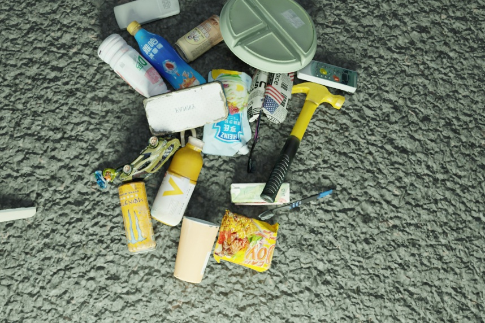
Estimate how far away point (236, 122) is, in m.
1.12
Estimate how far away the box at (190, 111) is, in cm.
108.5
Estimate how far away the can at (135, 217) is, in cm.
109.3
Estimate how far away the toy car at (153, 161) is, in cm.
109.0
